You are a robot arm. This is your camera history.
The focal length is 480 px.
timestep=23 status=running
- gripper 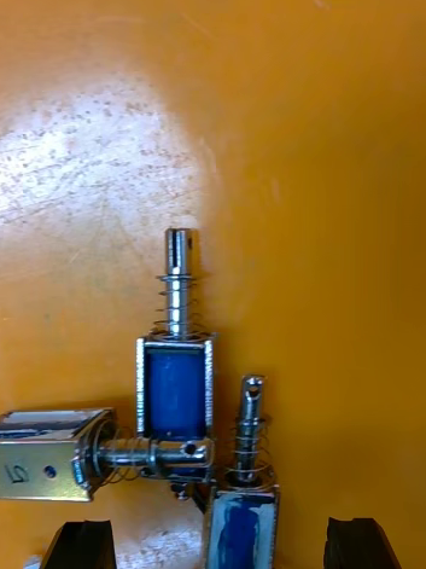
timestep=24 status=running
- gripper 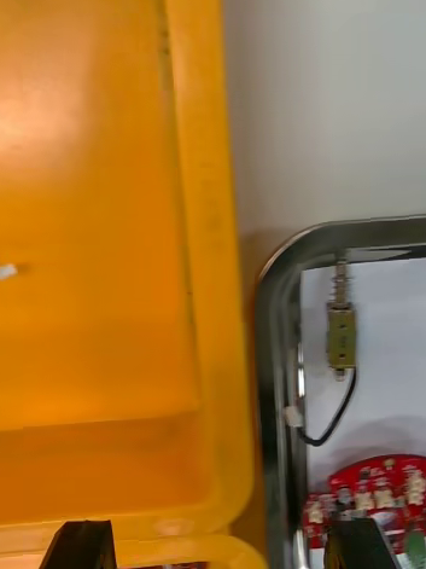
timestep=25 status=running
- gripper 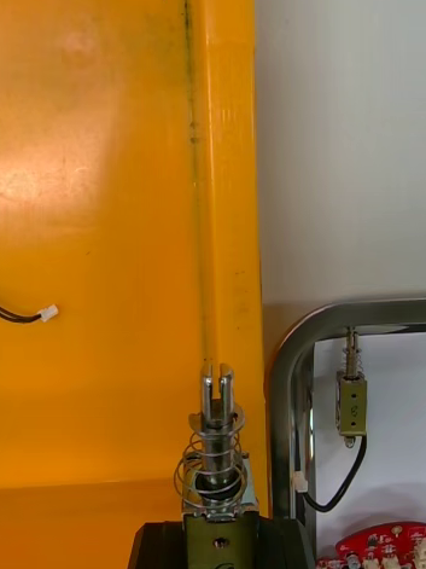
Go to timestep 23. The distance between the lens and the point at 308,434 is 113 millimeters.
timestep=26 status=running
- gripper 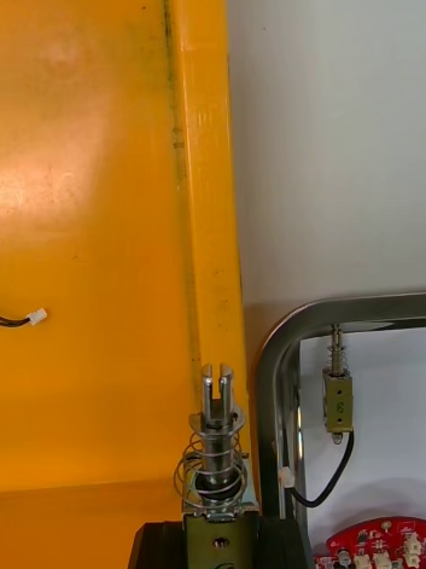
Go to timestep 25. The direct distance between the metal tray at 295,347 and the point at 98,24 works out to 166 millimeters.
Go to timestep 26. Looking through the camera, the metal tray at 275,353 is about 226 millimeters away.
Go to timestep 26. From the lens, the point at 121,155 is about 226 millimeters away.
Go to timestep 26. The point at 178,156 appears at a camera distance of 227 millimeters.
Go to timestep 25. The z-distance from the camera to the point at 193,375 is 242 millimeters.
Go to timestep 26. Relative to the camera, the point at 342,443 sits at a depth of 254 millimeters.
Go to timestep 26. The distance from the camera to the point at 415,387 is 251 millimeters.
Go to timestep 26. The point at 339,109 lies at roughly 227 millimeters from the camera.
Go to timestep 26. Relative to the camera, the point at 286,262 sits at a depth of 238 millimeters.
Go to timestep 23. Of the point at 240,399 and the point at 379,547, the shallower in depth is the point at 379,547.
